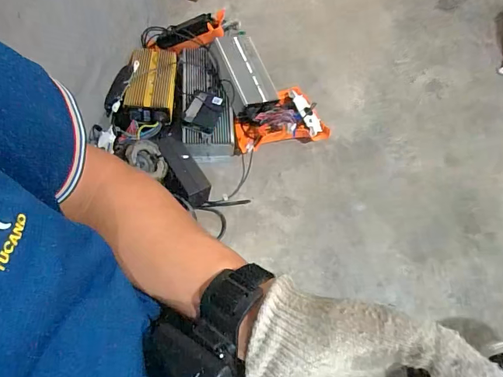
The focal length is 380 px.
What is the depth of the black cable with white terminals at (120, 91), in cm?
98.0
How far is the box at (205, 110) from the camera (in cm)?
96.7
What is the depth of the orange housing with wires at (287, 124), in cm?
103.6
